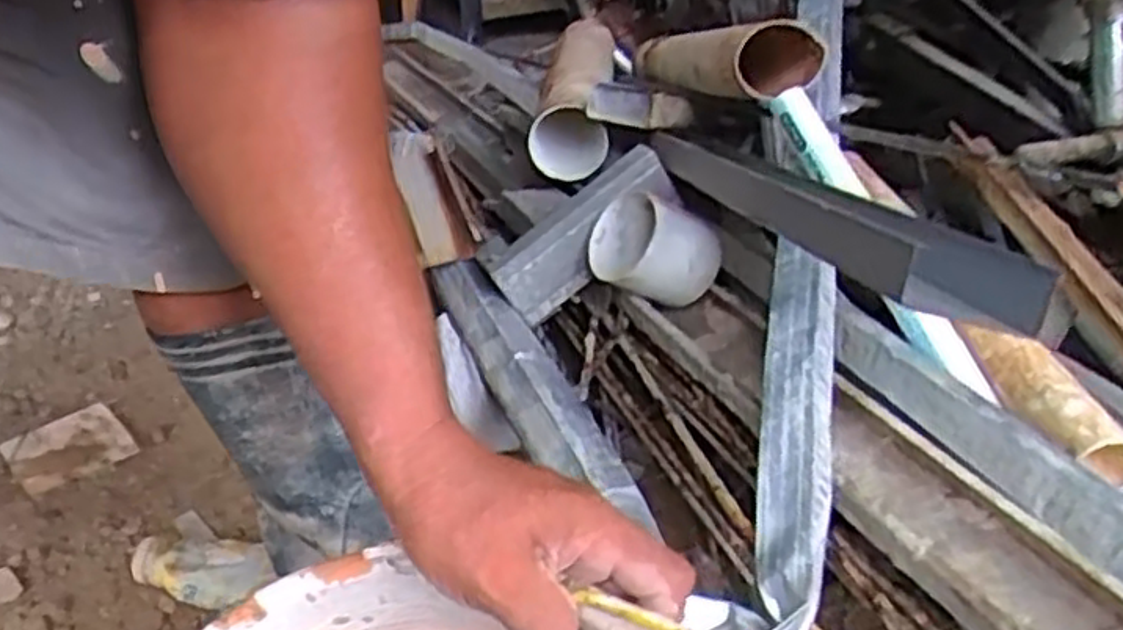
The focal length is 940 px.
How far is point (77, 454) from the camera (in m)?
0.972
